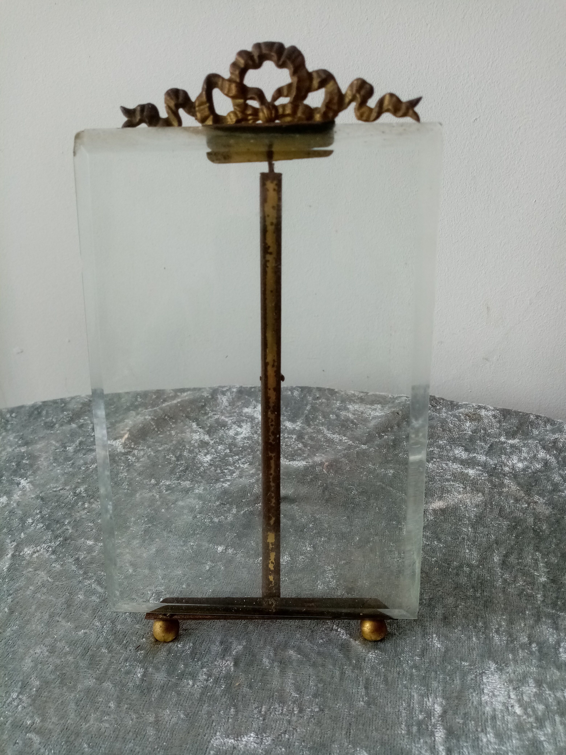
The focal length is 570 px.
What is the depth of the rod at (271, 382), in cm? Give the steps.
Edge pixels: (271, 168), (274, 597)
Real size ~ 15.4 cm
Size in the image = sqrt((274 - 271)**2 + (597 - 168)**2) = 429 px
Distance = focal length * real size / size in the image = 570 * 15.4 / 429 = 20.5 cm
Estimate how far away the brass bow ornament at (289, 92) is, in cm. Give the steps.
Edge pixels: (120, 107), (414, 107)
Real size ~ 9.1 cm
Size in the image = 414 - 120 = 294 px
Distance = focal length * real size / size in the image = 570 * 9.1 / 294 = 17.6 cm
